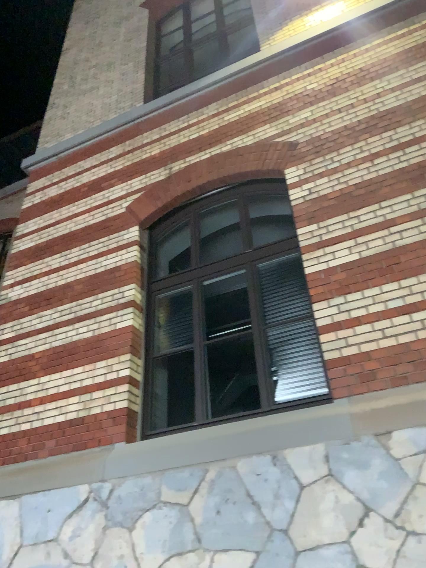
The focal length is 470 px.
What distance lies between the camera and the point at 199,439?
3.38 metres

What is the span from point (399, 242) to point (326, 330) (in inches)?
36.1

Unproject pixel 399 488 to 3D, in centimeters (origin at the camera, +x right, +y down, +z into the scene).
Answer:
(108, 121, 272)

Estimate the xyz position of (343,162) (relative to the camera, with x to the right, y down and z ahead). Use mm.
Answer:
(1219, -1075, 4363)

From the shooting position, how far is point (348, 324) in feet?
11.5

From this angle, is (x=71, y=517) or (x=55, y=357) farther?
(x=55, y=357)

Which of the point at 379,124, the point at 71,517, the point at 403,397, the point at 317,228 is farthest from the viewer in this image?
the point at 379,124

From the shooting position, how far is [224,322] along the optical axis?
14.2ft

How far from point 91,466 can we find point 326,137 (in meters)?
3.65

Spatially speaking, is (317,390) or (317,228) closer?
(317,390)

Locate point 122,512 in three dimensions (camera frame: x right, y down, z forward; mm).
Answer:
(-640, 1667, 3357)

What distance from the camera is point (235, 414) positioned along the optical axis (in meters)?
3.83

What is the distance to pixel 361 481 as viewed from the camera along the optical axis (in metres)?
2.82

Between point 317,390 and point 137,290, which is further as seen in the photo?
point 137,290

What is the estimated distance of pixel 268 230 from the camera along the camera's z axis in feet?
15.3

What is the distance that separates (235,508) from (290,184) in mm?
2887

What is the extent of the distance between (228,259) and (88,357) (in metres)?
1.64

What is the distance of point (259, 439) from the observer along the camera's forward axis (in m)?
3.20

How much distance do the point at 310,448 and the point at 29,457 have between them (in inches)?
99.2

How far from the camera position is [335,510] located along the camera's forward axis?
280 centimetres

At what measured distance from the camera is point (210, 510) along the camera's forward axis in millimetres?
3107

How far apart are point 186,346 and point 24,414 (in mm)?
1625

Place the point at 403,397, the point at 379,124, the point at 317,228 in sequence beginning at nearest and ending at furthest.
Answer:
the point at 403,397, the point at 317,228, the point at 379,124
